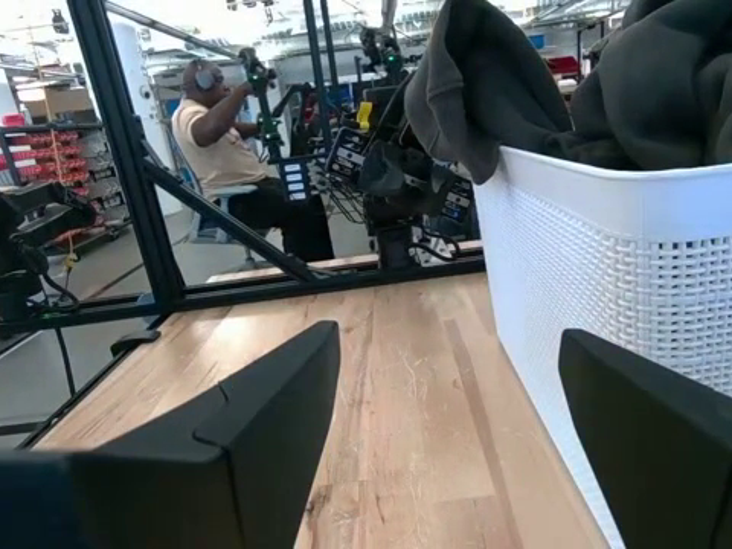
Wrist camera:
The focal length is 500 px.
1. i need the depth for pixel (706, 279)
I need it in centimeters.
17.1 cm
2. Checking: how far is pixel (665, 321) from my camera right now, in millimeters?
180 mm
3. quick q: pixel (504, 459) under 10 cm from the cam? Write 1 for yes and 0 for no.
0
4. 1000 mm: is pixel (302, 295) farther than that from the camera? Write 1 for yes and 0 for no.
0
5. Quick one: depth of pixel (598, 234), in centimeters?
19.9 cm
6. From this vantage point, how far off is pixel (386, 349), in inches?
21.8 in
